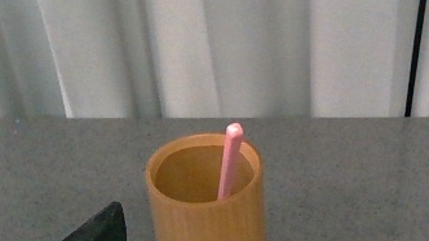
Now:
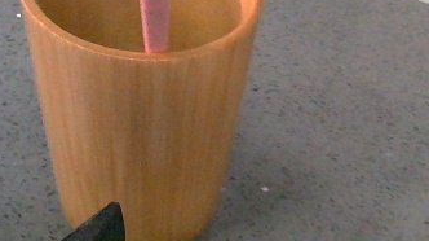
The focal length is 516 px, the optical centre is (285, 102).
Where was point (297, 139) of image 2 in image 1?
[299, 232]
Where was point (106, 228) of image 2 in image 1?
on the gripper
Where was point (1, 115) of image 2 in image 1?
out of view
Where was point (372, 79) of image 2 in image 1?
[333, 180]
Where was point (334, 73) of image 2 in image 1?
[307, 184]
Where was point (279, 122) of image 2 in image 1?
[284, 226]
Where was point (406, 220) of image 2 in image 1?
out of view
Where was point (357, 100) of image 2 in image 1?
[327, 196]
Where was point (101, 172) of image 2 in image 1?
out of view
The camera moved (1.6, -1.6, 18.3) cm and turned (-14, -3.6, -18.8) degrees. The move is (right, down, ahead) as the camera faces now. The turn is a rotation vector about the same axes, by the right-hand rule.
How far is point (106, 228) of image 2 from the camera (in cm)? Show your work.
In image 1: it moves with the camera, so can't triangulate
Depth by eye ≈ 9.1 cm
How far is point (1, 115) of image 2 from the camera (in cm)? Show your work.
In image 1: out of view, so can't triangulate
Depth by eye ≈ 28.1 cm
